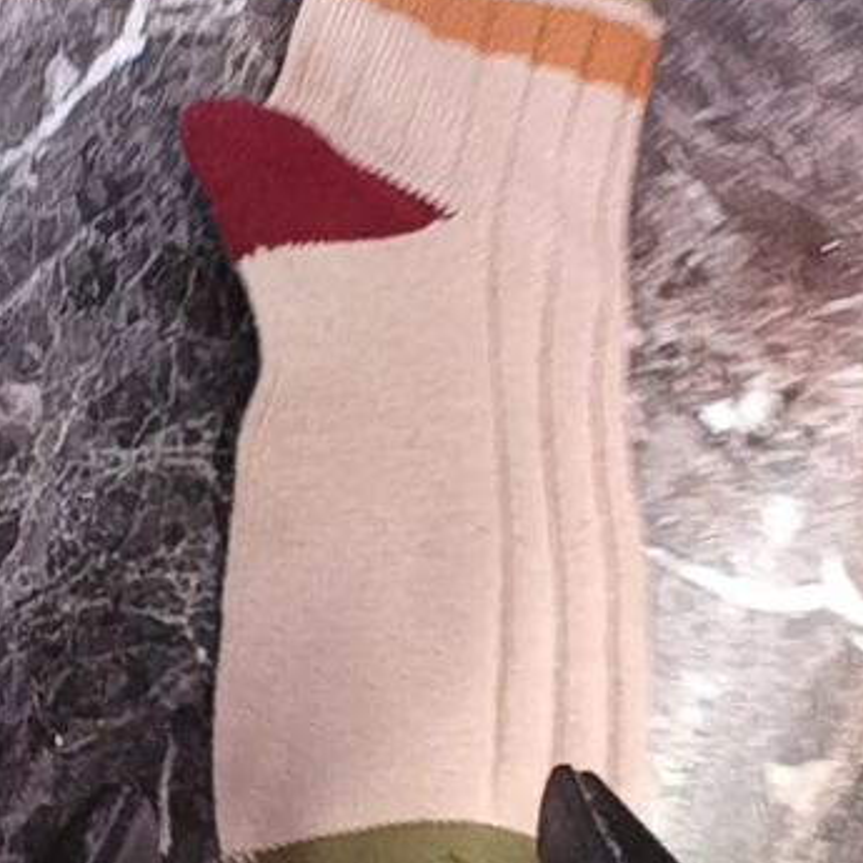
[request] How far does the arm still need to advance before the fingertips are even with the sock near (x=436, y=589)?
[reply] ~6.1 centimeters
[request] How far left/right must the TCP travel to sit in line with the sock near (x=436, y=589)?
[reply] right 1.7 centimeters
